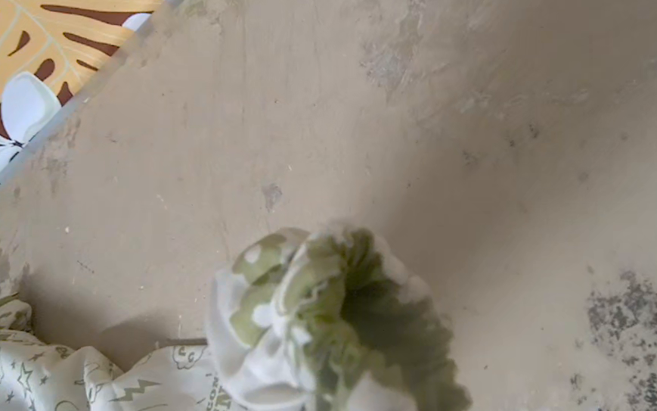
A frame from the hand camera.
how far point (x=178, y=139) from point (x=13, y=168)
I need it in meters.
Around 0.287 meters
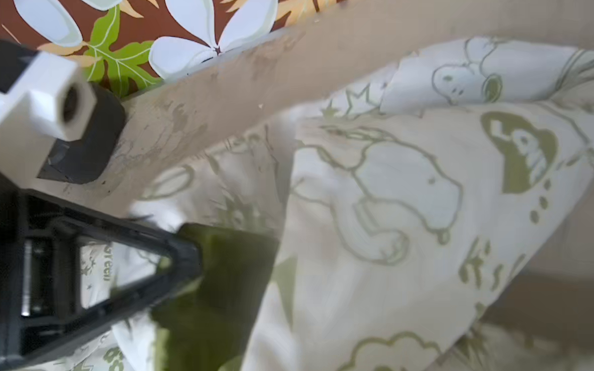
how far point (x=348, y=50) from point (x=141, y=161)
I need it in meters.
Around 0.280 meters
